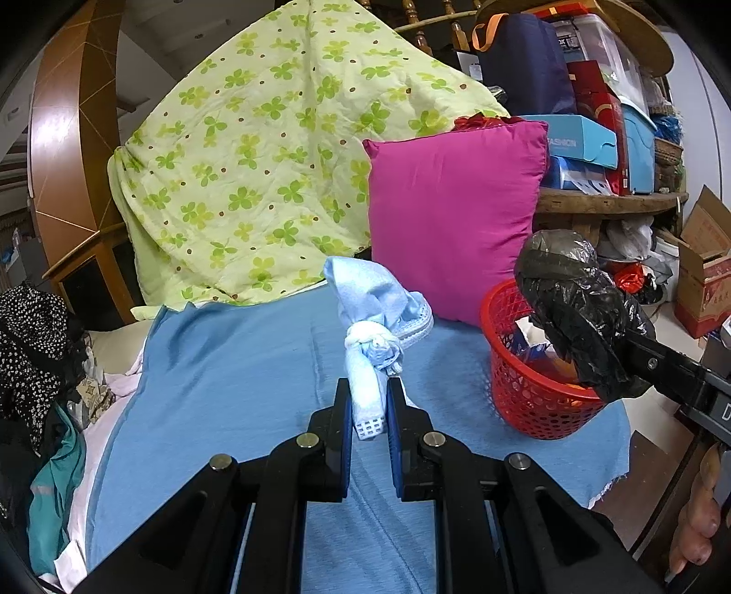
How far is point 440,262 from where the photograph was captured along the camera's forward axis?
457mm

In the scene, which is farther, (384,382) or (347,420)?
(384,382)

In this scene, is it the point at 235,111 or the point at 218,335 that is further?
the point at 235,111

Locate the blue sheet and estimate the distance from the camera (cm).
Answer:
(229, 366), 55.1 cm

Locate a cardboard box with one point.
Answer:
[704, 270]

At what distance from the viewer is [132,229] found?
0.80 meters

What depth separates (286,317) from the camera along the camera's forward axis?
0.70 meters

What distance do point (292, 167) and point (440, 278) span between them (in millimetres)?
792

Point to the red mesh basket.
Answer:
[526, 398]

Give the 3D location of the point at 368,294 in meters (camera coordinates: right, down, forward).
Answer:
(0.002, -0.008, 0.123)

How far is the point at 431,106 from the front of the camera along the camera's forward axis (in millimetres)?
541

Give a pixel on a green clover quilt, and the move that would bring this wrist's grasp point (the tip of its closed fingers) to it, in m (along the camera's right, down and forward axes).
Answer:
[256,151], offset (-0.413, -0.652, 0.751)

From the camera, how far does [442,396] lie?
0.39 meters

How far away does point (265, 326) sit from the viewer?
68.5 cm

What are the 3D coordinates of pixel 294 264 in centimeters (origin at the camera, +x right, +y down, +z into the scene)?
(-24.4, -16.9, 93.6)

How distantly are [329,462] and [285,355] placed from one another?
0.50 metres

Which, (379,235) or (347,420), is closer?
(347,420)

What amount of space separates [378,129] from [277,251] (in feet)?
1.75

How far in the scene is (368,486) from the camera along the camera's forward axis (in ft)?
0.94

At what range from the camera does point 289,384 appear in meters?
0.47

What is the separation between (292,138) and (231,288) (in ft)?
1.99

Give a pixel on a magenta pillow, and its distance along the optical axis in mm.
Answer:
(452, 215), 413 mm
